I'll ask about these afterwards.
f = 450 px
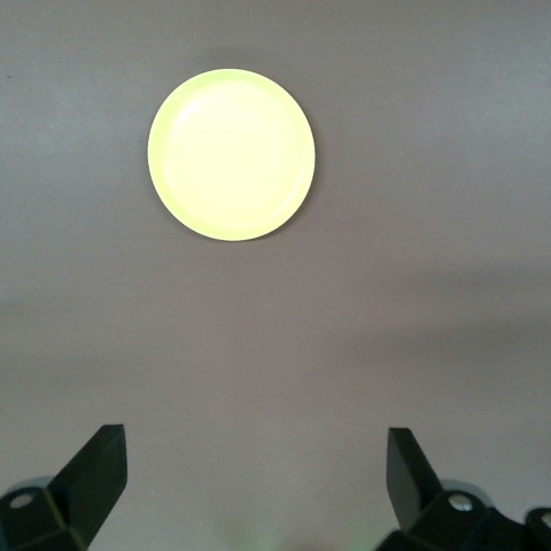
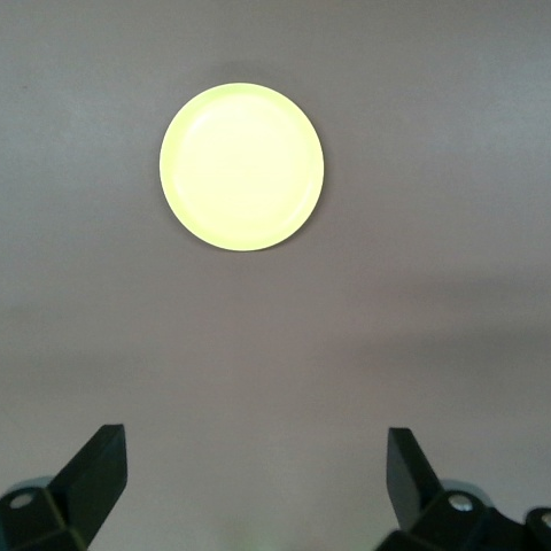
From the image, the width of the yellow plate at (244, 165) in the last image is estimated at 0.188 m.
